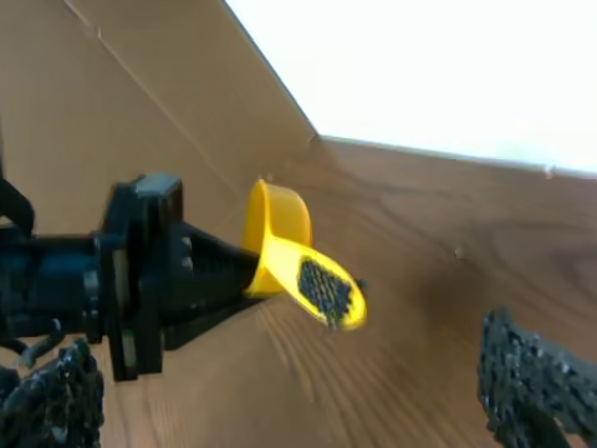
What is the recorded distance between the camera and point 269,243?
0.194 metres

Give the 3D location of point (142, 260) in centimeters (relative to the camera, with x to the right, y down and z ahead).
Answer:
(-8.2, 1.9, 20.6)

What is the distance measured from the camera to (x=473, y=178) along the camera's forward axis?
0.508 metres

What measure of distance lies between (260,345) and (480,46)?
41.1 cm

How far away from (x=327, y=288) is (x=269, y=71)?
0.760 m

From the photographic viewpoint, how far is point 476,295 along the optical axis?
15.27 inches

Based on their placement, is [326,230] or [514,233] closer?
[514,233]

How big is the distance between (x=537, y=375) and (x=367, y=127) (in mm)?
658

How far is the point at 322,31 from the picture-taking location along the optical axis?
0.584 metres

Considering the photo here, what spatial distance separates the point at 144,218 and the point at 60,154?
2.002 feet

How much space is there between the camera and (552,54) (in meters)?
0.347

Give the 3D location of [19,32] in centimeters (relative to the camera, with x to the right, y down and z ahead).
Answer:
(-46.5, -31.8, 63.6)

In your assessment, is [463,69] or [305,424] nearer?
[305,424]

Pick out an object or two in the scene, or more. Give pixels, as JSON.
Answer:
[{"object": "scoop", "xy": [280, 237]}]

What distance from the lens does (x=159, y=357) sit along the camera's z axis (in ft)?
0.721

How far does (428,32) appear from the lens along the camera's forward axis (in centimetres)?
43.5

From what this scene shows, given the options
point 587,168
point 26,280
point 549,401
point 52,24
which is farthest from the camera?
point 52,24

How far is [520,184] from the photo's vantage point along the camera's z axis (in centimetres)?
45.4
